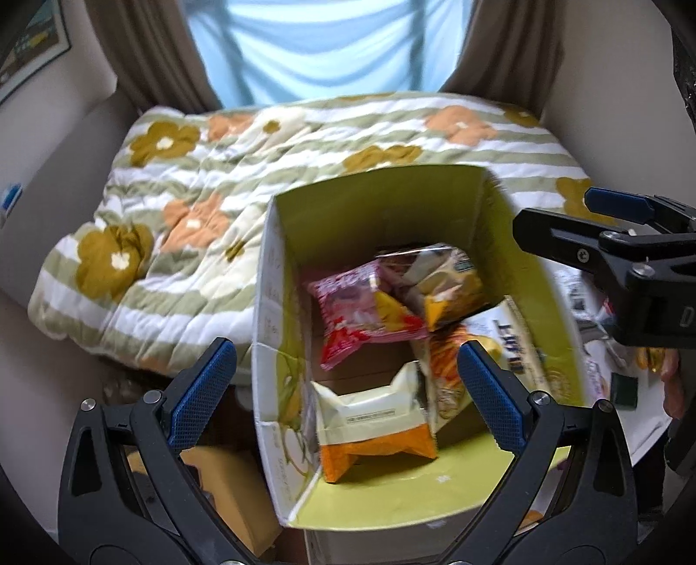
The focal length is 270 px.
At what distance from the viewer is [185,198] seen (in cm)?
76.7

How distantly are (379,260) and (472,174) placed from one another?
0.532ft

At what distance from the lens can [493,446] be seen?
21.0cm

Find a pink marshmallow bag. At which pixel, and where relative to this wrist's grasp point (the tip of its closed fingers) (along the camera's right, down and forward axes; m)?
(361, 313), offset (0.013, 0.010, 0.145)

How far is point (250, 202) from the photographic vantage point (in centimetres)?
78.6

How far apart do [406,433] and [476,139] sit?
1.073 meters

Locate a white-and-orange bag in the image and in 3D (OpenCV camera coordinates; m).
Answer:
(374, 430), at (0.024, 0.150, 0.215)

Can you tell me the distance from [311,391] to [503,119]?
52.74 inches

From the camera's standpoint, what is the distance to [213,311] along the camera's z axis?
568 mm

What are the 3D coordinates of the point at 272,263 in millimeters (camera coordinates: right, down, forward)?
(-77, -7, 259)

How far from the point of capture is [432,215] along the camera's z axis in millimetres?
336

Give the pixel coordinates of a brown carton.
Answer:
(226, 491)

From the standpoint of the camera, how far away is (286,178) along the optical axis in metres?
0.835

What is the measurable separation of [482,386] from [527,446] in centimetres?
3.7

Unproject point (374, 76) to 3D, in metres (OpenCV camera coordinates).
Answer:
(0.127, -0.957, 1.060)

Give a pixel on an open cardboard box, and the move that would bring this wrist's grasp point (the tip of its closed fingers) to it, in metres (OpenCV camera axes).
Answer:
(374, 195), offset (0.031, -0.124, 0.181)

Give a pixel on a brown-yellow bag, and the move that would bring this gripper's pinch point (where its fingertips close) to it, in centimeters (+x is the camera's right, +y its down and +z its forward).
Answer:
(444, 278), offset (10.0, -2.6, 13.7)

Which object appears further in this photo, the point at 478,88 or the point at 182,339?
the point at 478,88

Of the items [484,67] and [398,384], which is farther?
[484,67]

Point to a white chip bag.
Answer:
(492, 347)

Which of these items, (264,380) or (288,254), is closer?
(264,380)

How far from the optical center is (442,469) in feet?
0.671

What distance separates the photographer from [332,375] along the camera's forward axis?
31.0 cm
